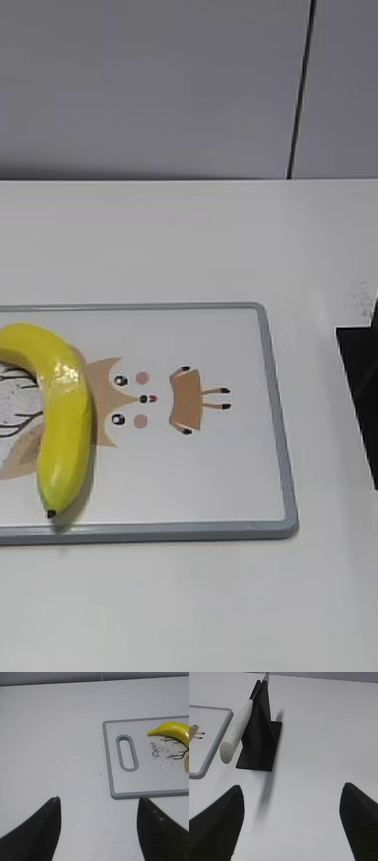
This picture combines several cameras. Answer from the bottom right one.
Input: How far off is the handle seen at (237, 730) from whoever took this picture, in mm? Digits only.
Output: 284
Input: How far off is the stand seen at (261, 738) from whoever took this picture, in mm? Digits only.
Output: 409
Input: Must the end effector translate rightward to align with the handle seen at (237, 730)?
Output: No
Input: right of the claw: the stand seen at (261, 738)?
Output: No
